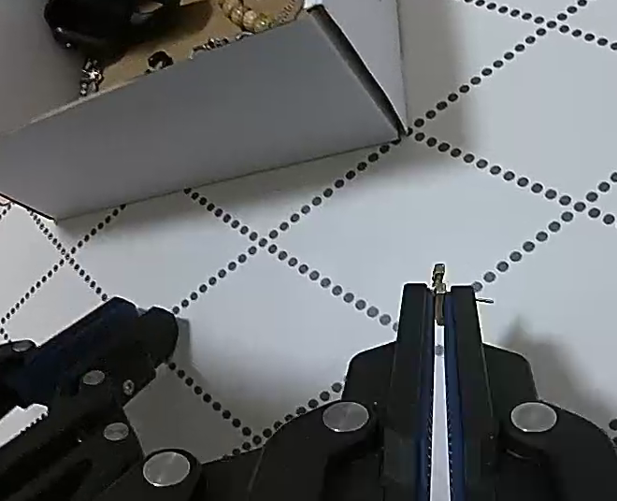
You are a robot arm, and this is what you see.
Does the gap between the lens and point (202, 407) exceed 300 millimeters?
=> No.
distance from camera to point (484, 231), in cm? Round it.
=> 17
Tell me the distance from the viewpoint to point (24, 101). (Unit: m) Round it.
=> 0.24
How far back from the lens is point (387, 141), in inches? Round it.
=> 7
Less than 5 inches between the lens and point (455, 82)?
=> No.
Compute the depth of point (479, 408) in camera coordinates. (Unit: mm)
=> 85
